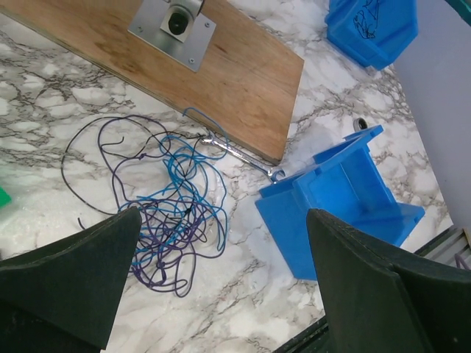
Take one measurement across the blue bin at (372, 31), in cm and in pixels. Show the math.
Real size ≈ 17.9 cm
Edge pixels: (327, 34), (416, 34)
Size in pixels = 416 − 327 = 89 px
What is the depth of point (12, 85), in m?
0.29
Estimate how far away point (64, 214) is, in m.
0.29
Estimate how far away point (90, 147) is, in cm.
31.8
